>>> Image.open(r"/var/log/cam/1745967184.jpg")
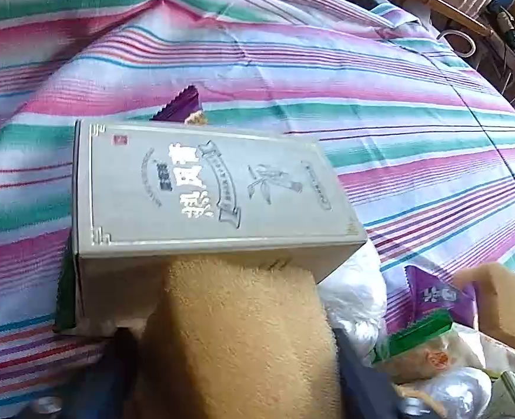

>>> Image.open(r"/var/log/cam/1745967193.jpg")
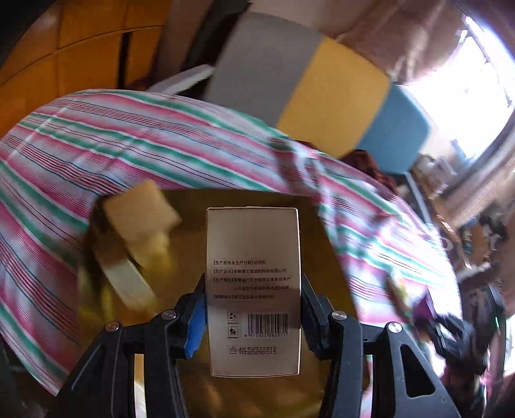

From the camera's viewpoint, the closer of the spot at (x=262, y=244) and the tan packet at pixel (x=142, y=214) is the spot at (x=262, y=244).
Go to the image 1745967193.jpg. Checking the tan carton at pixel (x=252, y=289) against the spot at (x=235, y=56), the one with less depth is the tan carton at pixel (x=252, y=289).
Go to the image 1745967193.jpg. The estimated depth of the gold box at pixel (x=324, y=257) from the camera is 24.3 cm.
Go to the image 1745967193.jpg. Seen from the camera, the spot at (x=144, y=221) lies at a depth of 15.3 cm.
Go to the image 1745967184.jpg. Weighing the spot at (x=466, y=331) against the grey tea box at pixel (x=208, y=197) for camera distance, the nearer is the grey tea box at pixel (x=208, y=197).
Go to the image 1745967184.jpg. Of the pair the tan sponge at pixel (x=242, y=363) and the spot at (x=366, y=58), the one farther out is the spot at (x=366, y=58).
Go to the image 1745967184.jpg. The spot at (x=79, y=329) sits 12.3 cm from the camera.
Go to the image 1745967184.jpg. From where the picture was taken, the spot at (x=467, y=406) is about 11.7 cm away.
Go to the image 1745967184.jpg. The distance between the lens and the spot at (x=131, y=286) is 10.3 cm.
